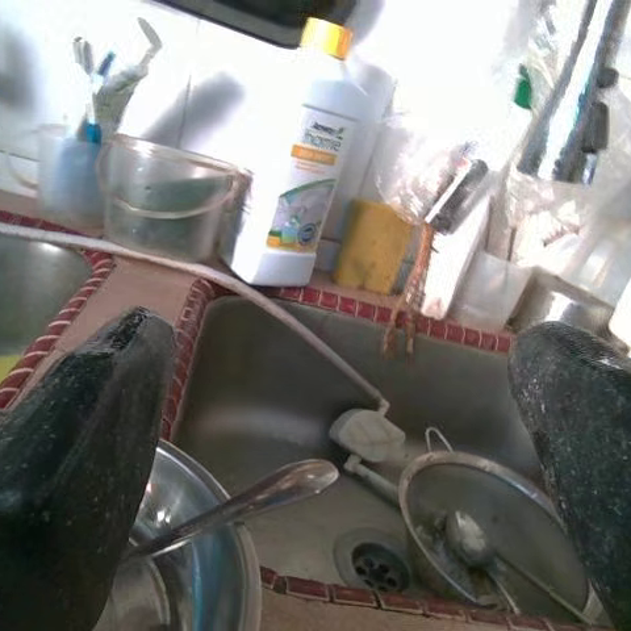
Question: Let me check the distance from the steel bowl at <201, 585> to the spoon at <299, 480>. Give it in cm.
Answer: Approx. 4.6 centimetres.

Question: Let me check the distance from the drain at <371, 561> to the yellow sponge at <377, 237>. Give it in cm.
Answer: Approx. 30.4 centimetres.

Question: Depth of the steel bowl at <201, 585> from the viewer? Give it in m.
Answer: Approx. 0.169 metres.

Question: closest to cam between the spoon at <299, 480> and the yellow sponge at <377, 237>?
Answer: The spoon.

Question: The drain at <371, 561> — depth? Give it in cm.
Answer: Approx. 44.2 centimetres.

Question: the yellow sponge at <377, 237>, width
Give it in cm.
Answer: Approx. 6.5 centimetres.

